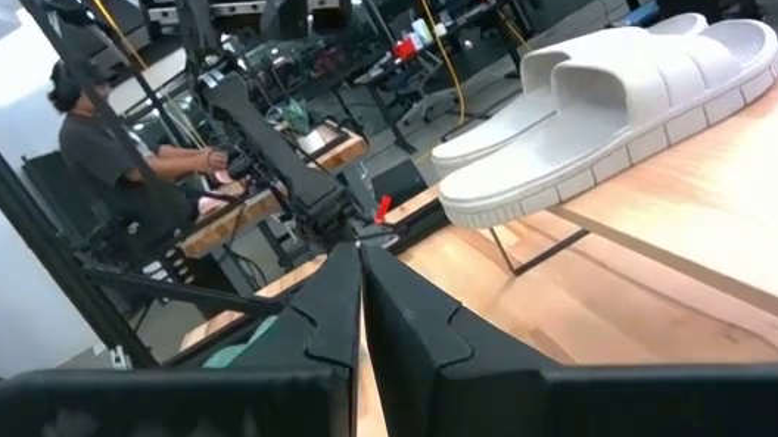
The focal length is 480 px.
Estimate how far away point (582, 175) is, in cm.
31.4
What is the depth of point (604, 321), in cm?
41.0
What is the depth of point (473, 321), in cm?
7.0
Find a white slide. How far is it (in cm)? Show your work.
Pixel: (646, 96)
Opposite edges: (439, 195), (768, 26)
Size in the image = √((768 - 439)² + (195 - 26)²) = 370 px
True size ≈ 24.8 cm
Distance from the camera = focal length · true size / size in the image = 480 · 24.8 / 370 = 32.2 cm
